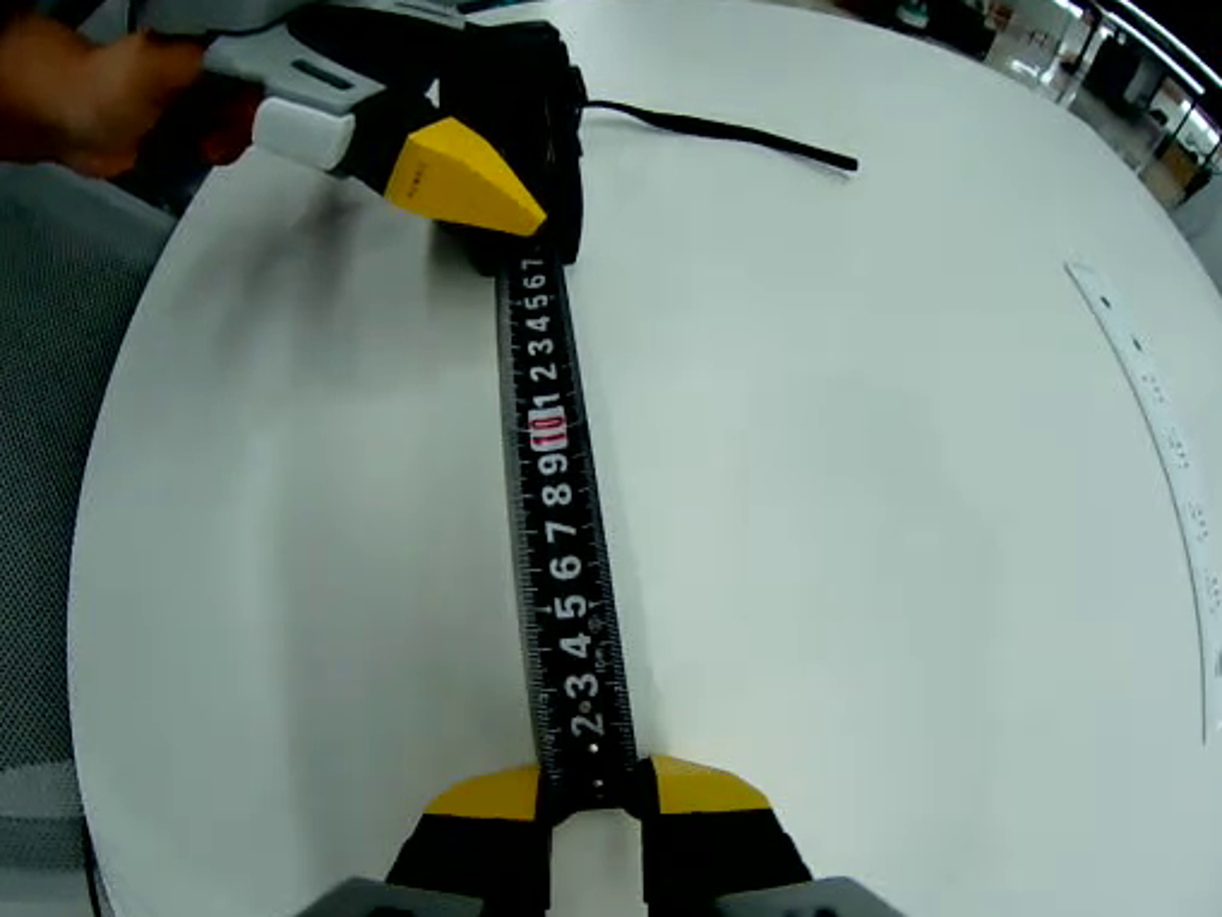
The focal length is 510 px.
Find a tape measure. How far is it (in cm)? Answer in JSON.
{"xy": [577, 680], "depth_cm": 11.5}
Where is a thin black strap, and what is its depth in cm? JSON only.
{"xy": [683, 123], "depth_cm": 19.4}
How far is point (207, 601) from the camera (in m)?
0.140
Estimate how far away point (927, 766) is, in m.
0.117
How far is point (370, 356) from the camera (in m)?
0.164
